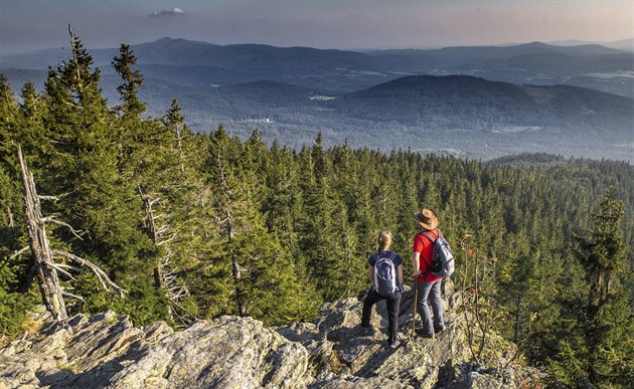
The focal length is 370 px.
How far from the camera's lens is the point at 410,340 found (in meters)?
10.0

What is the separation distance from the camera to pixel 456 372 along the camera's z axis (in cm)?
905

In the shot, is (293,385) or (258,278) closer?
(293,385)

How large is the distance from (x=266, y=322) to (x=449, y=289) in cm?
1041

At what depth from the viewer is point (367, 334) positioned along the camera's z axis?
11.0 m

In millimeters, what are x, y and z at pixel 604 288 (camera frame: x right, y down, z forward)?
(15496, 5102, 20125)

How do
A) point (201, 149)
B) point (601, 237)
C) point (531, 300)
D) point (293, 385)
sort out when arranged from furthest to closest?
point (201, 149) → point (531, 300) → point (601, 237) → point (293, 385)

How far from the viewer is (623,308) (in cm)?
2045

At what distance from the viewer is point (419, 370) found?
9102mm

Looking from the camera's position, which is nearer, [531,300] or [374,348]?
[374,348]

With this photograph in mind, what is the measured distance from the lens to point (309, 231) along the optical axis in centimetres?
4697

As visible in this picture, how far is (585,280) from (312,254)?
27.1 meters

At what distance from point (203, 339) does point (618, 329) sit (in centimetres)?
2080

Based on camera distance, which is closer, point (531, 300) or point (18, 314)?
point (18, 314)

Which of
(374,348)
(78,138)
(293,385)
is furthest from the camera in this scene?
(78,138)

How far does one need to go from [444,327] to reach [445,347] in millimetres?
585

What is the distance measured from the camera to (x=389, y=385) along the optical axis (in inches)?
336

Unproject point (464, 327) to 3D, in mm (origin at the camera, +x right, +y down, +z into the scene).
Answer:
(5624, 5068, 14234)

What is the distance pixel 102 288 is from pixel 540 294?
49341 mm

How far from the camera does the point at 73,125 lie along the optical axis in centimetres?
1702

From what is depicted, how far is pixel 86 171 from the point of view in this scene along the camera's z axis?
16.6 meters

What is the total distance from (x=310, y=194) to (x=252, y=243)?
29.9 m

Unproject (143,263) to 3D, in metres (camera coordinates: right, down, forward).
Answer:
(-8.19, 3.28, 17.61)
